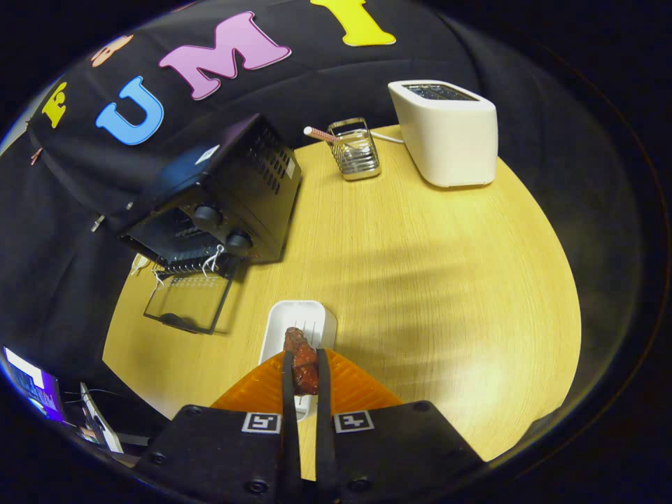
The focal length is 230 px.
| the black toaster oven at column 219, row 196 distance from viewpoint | 9.0 in. |
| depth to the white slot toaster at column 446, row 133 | 8.7 in. |
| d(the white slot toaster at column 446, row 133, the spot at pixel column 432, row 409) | 11.8 in. |
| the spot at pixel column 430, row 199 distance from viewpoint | 12.8 in. |
